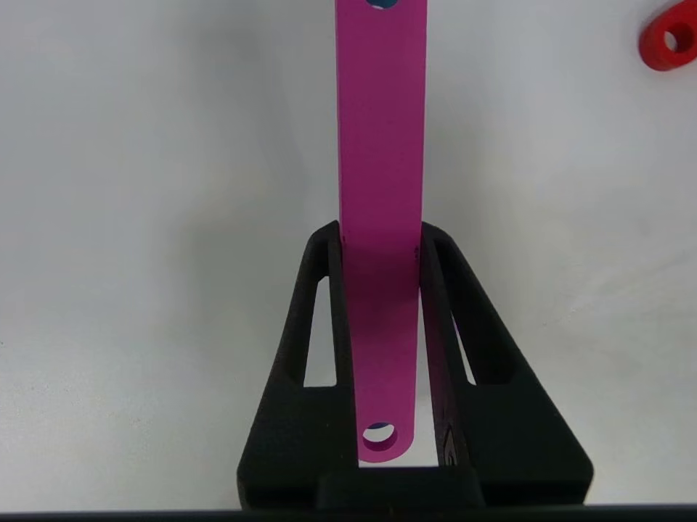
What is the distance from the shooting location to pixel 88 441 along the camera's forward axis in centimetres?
15.5

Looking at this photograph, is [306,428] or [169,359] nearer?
[306,428]

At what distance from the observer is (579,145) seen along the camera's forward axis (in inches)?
6.36

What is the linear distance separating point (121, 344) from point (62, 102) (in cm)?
8.3

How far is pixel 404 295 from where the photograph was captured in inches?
4.85

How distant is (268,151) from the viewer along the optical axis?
0.512 feet

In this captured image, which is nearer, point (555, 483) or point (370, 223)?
point (555, 483)

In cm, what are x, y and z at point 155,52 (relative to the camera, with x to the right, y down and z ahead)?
(-6.4, -6.9, 15.4)

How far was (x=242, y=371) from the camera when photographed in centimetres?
15.7

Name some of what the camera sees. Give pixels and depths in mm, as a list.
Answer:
- long pink bar (381, 145): 110 mm

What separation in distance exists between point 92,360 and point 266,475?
0.380 ft

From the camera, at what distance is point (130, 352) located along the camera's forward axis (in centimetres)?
15.5

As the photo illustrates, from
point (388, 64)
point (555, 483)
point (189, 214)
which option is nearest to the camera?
point (555, 483)

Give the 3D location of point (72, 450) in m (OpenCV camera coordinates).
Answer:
(-0.092, 0.063, 0.155)

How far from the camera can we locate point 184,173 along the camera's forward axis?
15.5 cm

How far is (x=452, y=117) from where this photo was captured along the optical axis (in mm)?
159

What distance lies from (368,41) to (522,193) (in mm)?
85

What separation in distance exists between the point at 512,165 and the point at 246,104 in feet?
0.304
